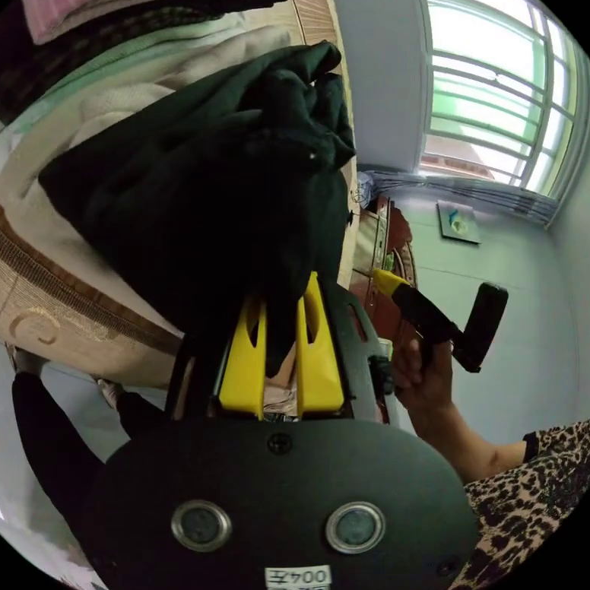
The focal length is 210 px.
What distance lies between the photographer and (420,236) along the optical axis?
2073 mm

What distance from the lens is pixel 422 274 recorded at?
1929mm

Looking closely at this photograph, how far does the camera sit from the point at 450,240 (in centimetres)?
196.5

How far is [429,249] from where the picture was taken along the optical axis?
2.000 metres

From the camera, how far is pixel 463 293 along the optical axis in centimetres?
175.3

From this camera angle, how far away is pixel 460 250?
1904 millimetres

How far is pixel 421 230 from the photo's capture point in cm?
209.2

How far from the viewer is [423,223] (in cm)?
211.2

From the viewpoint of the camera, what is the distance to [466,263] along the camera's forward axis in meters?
1.841
